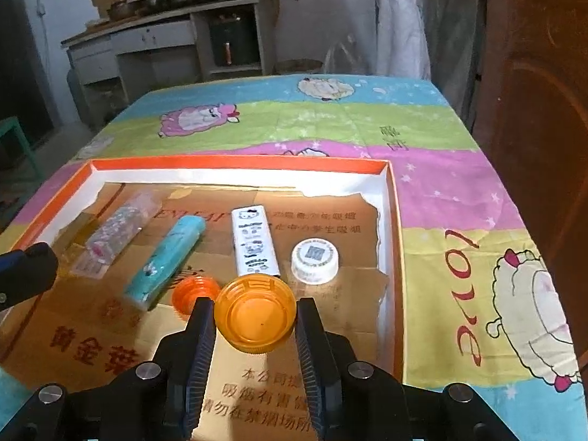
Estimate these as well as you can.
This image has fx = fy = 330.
Q: For the teal lighter to end up at the white QR-code cap seen at (317, 260), does it shift right or left?
A: right
Q: Hey, in this wrist-cam shot, is the tray seen at (242, 161) down or up from the white QR-code cap seen at (317, 260)?
A: up
Q: Check this for me: is the white QR-code cap seen at (317, 260) wider than 0.062 metres? Return a boolean.
A: false
Q: The teal lighter remains still. In the picture, must the tray seen at (242, 161) travel down or up to get to it?
A: down
